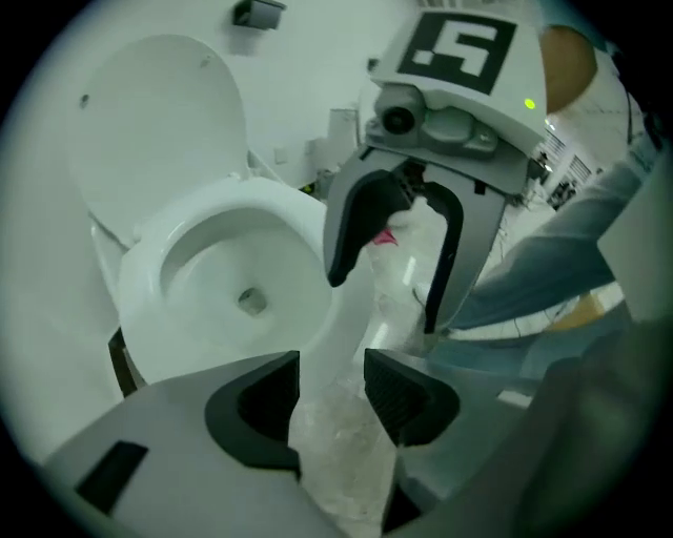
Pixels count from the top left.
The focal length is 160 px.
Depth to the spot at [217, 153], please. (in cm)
25.5 cm
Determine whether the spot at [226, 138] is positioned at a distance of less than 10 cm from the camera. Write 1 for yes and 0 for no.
0
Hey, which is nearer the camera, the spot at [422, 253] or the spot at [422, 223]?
The spot at [422, 253]
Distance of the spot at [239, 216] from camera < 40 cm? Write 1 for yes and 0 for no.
1
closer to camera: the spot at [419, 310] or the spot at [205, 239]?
The spot at [205, 239]
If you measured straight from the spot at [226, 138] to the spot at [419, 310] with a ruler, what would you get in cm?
88.7 cm
